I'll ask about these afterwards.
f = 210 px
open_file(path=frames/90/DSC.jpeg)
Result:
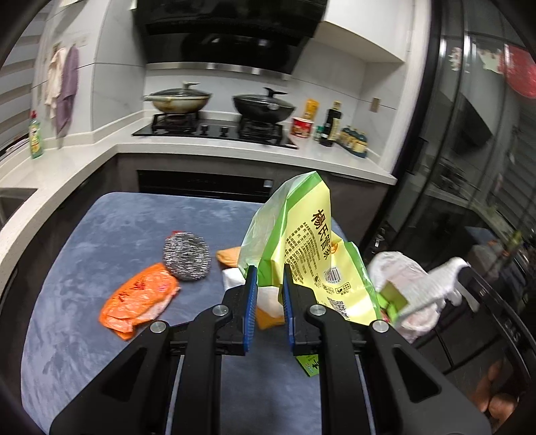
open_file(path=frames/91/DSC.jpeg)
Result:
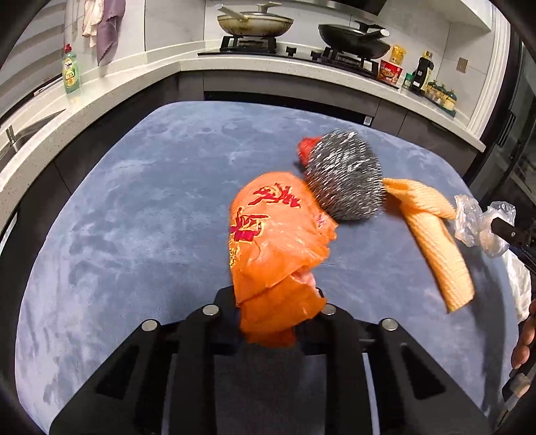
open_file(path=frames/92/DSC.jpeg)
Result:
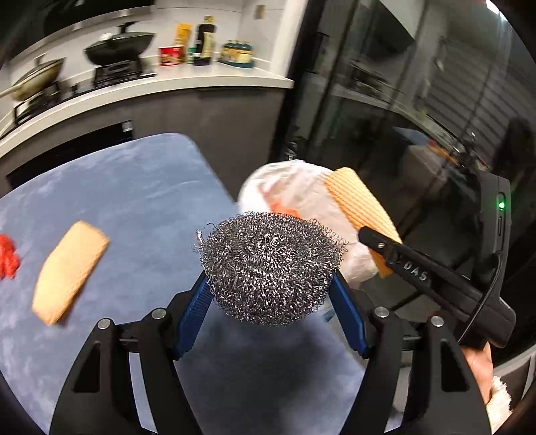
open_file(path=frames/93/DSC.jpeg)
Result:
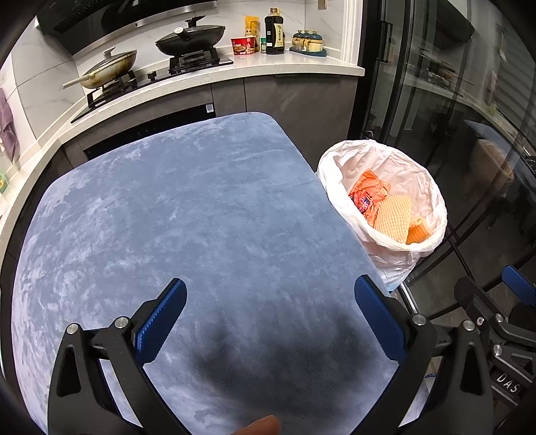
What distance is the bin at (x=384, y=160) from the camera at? 0.381 meters
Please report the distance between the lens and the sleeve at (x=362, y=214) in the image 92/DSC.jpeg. 0.205 meters
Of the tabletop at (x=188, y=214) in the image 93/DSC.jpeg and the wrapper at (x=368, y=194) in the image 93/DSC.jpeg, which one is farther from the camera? the wrapper
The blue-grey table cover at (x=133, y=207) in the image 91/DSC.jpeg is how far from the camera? 0.164 meters
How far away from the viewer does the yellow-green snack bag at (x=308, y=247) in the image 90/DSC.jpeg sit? 0.131 meters
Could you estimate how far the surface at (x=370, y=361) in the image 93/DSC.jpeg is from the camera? 0.147 meters
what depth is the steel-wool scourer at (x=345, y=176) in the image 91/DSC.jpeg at 0.152 meters
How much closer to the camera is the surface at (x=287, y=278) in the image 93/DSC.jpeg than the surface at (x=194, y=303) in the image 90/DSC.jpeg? 0.080 meters
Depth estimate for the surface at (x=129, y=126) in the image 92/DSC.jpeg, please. 0.520 meters
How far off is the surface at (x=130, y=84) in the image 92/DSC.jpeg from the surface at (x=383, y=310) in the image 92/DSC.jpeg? 0.751 meters
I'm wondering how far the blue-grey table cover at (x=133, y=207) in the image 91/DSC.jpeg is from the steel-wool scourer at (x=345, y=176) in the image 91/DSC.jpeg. 0.188 meters
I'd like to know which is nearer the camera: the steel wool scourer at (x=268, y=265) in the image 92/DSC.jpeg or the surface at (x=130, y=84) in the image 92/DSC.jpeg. the steel wool scourer at (x=268, y=265) in the image 92/DSC.jpeg
